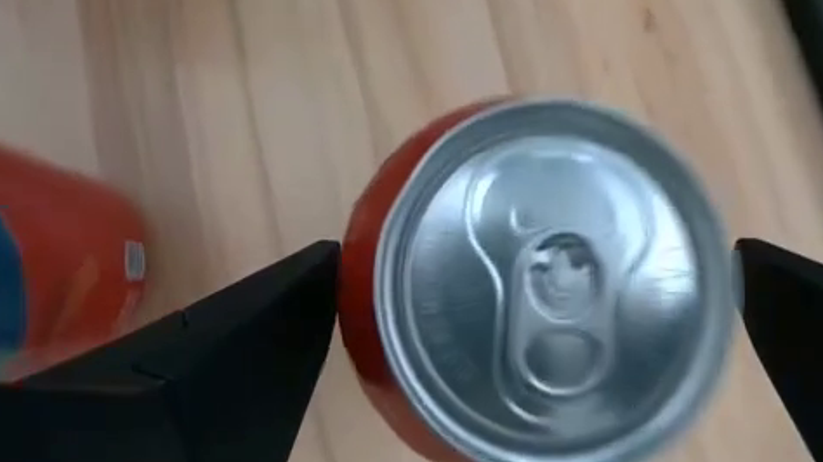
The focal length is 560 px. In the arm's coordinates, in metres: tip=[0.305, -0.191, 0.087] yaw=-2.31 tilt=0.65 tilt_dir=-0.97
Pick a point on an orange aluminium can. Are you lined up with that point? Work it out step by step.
Orange aluminium can: at (40, 231)
Where the gripper would land if lowered straight down: (545, 256)
Offset right in the image ~ -0.109 m
Offset up in the image ~ 0.006 m
Image right, in the arm's axes = (cos(yaw), sin(yaw)) = (cos(-2.31), sin(-2.31)) = (-0.674, -0.739)
Image up, in the arm's axes = (-sin(yaw), cos(yaw)) = (0.739, -0.674)
Move = offset right * image right + offset up * image up = -0.109 * (-0.674, -0.739) + 0.006 * (0.739, -0.674) = (0.078, 0.077) m
Goal = tip + move = (0.305, -0.191) + (0.078, 0.077) = (0.383, -0.114) m
Distance to move = sqrt(0.078**2 + 0.077**2) = 0.110 m
Lined up (within 0.02 m)? 0.110 >= 0.02, so no
